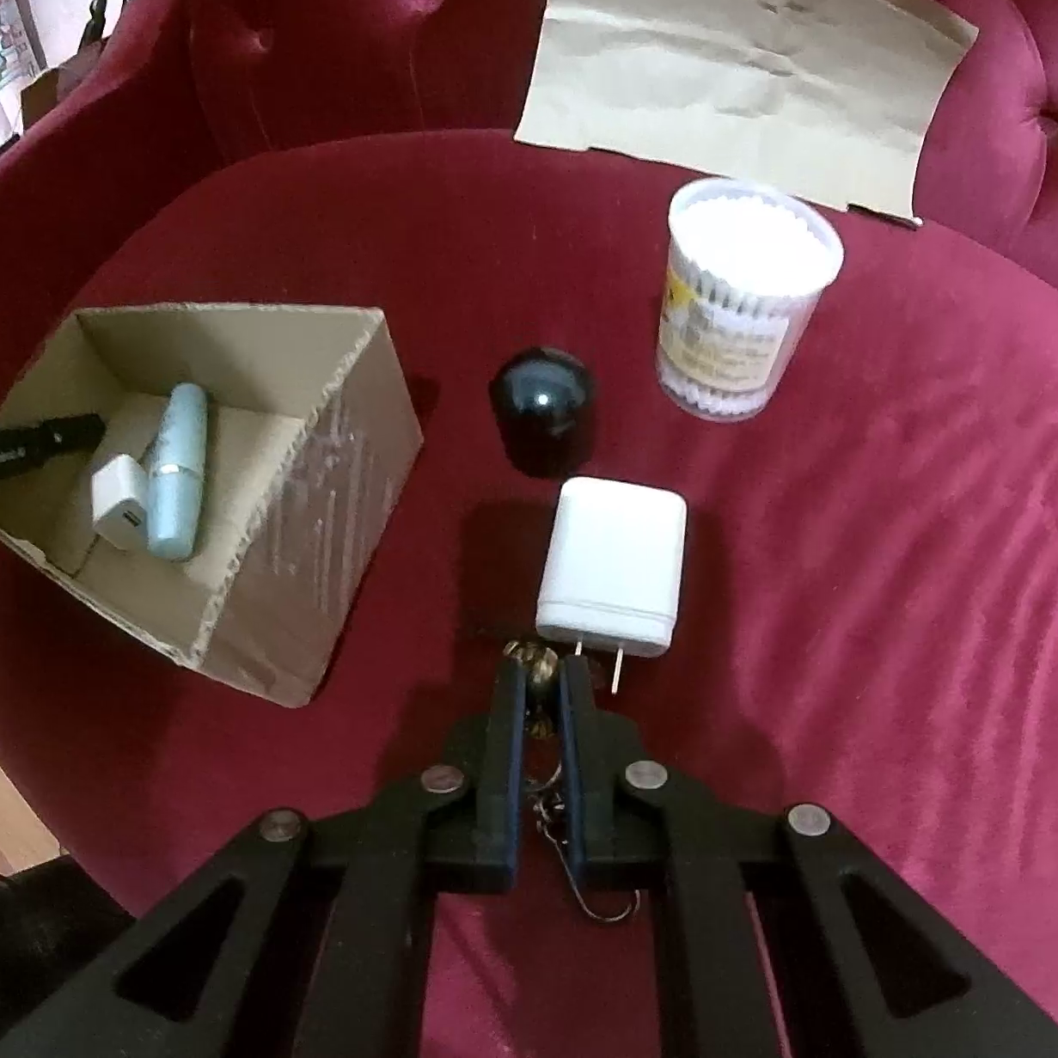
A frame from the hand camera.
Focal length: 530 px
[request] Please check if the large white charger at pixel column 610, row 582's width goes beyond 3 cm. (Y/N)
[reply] Y
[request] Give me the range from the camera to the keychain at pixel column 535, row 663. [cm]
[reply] It's roughly 12.4 cm from the lens.
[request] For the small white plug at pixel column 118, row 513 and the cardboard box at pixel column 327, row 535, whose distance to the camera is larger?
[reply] The small white plug is further.
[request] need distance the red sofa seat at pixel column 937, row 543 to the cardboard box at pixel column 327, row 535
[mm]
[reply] Roughly 233 mm in a straight line.
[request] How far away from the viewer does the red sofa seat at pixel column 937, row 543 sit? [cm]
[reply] Roughly 17.8 cm from the viewpoint.
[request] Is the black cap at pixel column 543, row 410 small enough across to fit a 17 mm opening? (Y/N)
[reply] N
